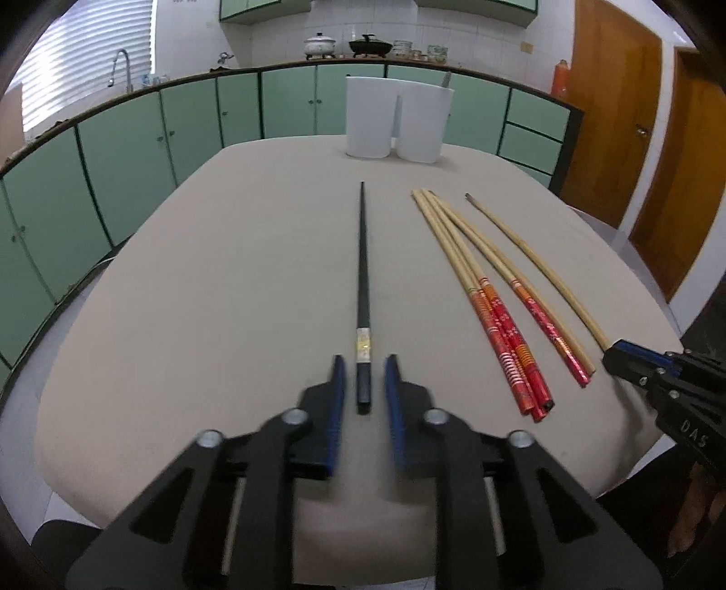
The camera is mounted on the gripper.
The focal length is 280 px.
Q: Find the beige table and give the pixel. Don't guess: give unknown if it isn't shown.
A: (218,291)
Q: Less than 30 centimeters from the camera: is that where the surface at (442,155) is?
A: no
